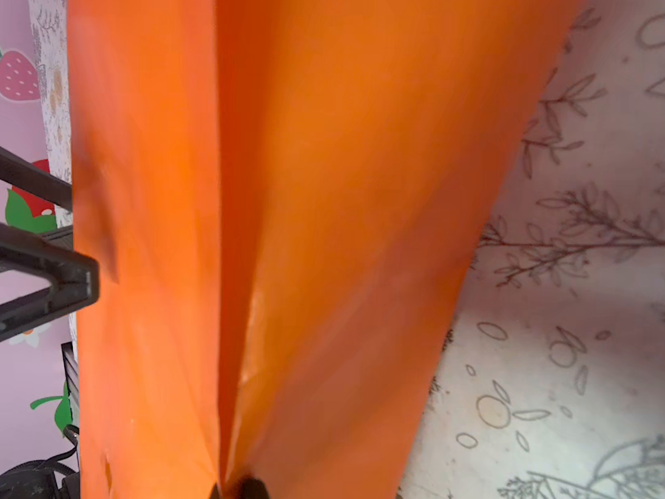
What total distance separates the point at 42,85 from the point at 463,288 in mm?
595

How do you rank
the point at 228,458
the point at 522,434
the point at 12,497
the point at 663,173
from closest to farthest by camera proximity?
1. the point at 228,458
2. the point at 663,173
3. the point at 522,434
4. the point at 12,497

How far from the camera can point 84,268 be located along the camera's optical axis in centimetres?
12.4

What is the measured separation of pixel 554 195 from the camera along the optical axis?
116 mm

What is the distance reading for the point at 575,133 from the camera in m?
0.112

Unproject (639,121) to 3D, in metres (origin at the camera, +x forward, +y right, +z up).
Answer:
(0.104, 0.062, 0.024)

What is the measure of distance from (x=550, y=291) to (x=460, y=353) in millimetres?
31

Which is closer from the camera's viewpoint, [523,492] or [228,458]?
[228,458]

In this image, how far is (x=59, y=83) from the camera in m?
0.424

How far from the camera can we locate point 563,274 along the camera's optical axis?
0.116 m

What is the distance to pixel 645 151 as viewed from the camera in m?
0.104

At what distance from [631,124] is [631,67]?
11mm

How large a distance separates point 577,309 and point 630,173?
1.20 inches

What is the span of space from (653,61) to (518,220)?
3.8cm

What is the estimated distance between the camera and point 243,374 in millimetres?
82

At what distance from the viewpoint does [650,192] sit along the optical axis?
104 mm

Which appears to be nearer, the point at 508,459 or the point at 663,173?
the point at 663,173

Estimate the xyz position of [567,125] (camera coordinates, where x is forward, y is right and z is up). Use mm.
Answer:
(112, 52, 26)

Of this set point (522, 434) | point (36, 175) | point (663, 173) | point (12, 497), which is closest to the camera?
point (663, 173)

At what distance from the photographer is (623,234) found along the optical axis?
10.8 centimetres

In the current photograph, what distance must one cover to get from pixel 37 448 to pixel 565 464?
2.578ft

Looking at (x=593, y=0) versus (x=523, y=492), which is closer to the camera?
(x=593, y=0)

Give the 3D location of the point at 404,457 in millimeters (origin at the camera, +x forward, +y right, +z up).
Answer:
(149, 24, -68)
